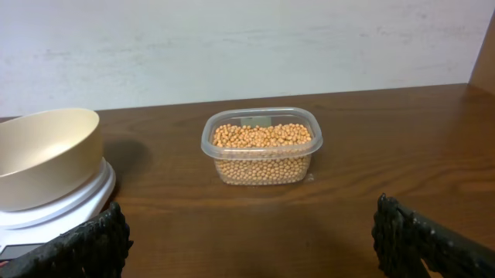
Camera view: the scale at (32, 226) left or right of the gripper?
To reach the scale, the hand has to go left.
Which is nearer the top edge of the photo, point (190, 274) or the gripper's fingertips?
The gripper's fingertips are nearer the top of the photo than point (190, 274).
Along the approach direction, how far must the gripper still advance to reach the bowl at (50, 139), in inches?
The forward distance from the fingertips along the tool axis to the bowl at (50, 139) is 10.5 in.
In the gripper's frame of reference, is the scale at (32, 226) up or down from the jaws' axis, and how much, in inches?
The up/down move of the end effector in its own frame that lines it up with the scale at (32, 226) is 5.6 in down.
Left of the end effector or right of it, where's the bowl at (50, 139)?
For alignment with the bowl at (50, 139), the direction of travel is left.
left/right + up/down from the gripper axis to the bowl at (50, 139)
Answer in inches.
The sideways and vertical offset from the gripper's axis to the bowl at (50, 139) is 11.6 in left and 3.4 in down.
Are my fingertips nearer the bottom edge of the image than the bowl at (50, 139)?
Yes.
